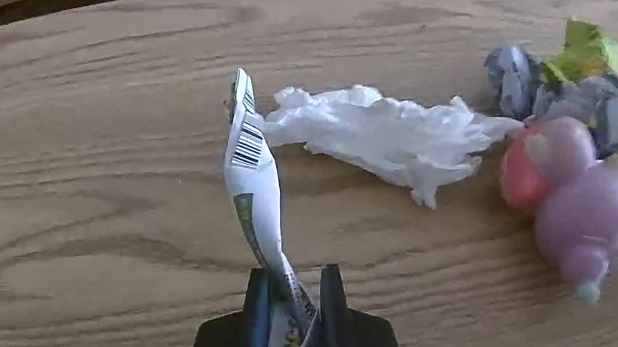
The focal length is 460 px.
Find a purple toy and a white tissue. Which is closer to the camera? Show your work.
Purple toy: pixel (588, 221), depth ≈ 14.0 cm
White tissue: pixel (412, 145), depth ≈ 17.4 cm
Depths: 14.0 < 17.4
Closer: purple toy
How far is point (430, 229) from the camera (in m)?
0.177
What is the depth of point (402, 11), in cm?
28.7
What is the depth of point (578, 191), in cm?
14.7
